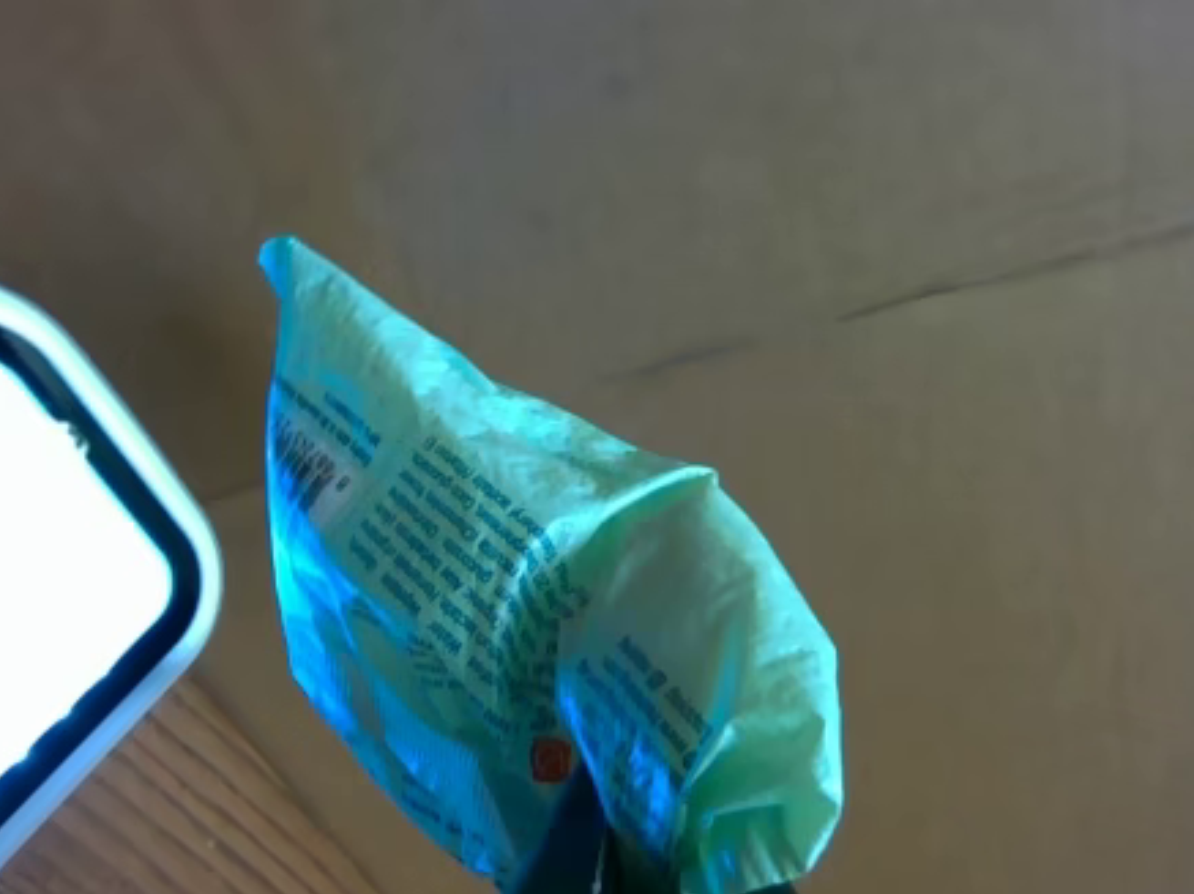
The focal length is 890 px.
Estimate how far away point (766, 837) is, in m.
0.073
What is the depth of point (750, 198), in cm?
20.5
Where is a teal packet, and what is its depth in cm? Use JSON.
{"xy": [545, 613], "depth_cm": 9.2}
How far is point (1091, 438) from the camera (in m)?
0.233
